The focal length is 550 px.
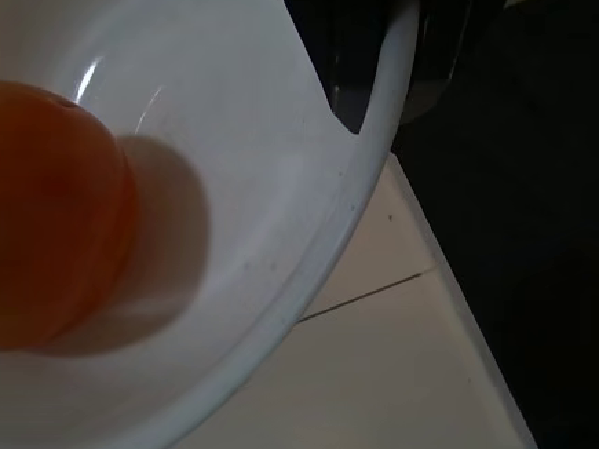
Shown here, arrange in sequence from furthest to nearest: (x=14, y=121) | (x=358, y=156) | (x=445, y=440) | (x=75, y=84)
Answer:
(x=445, y=440) → (x=75, y=84) → (x=14, y=121) → (x=358, y=156)

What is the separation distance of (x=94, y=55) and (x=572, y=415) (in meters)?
0.55

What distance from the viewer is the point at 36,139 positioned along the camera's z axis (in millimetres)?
125

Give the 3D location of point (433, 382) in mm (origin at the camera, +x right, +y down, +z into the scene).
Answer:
(141, 166, 576)

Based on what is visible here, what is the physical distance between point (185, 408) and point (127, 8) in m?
0.13

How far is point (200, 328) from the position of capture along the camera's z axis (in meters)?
0.13

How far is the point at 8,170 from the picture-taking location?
122 millimetres

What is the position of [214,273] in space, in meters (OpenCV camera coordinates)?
(-0.021, 0.012, 0.136)

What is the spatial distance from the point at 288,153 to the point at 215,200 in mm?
24

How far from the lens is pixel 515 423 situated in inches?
21.16

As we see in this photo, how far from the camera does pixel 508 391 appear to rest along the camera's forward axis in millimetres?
554

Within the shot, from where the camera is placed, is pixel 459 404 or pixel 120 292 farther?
pixel 459 404

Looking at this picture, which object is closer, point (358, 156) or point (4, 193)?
point (358, 156)

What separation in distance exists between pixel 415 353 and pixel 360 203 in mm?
550

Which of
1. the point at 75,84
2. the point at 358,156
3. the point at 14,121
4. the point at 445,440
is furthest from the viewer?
the point at 445,440

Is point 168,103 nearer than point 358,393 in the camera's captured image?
Yes

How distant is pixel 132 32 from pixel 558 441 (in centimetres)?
54.3

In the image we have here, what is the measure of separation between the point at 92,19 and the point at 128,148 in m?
0.05

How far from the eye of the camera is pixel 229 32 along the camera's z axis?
147 mm

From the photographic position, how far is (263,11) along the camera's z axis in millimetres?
141

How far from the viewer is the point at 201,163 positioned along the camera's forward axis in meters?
0.14

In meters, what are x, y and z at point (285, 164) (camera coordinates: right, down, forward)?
(-0.003, -0.014, 0.130)

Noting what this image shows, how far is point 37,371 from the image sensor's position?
13.6cm
